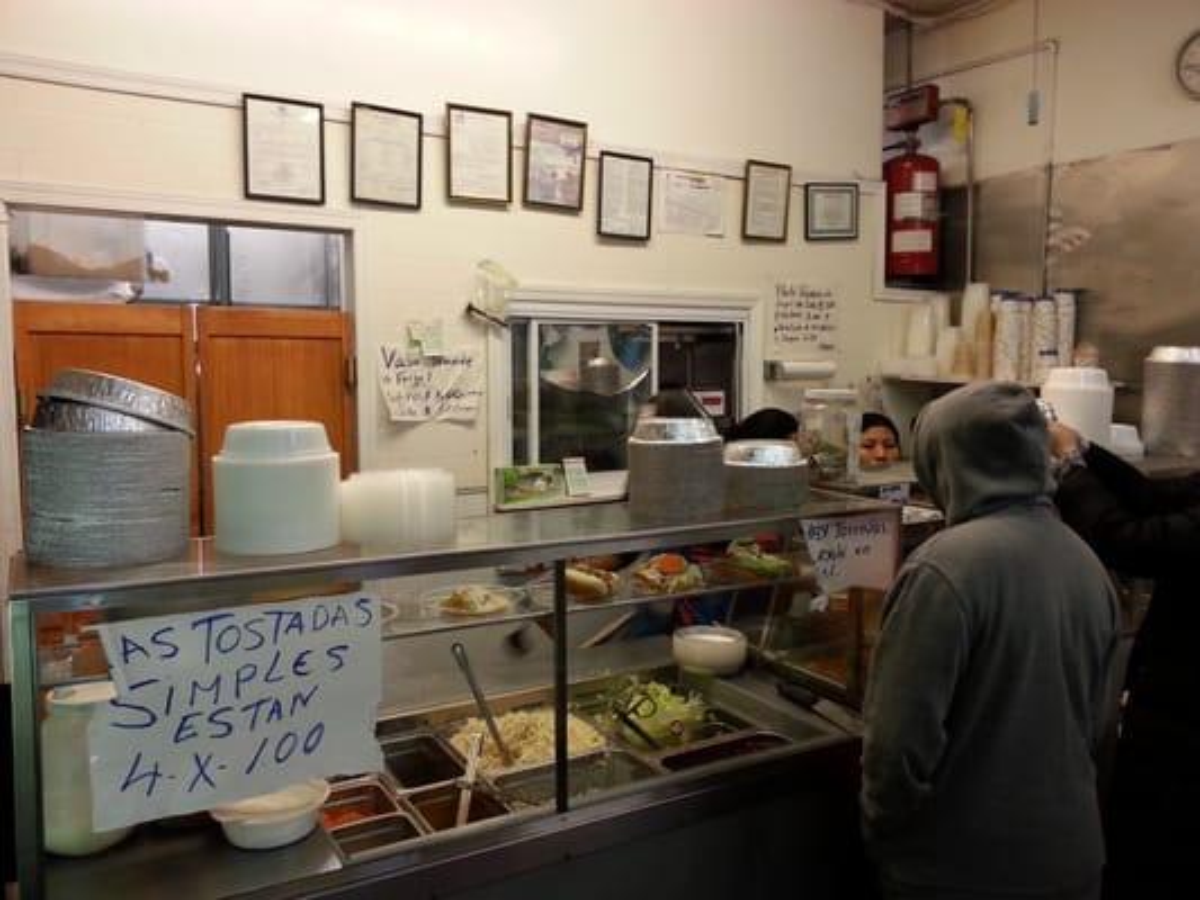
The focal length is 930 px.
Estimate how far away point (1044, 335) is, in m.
3.812
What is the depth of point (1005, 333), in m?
3.896
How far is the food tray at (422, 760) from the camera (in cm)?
183.3
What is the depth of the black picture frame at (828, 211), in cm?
419.9
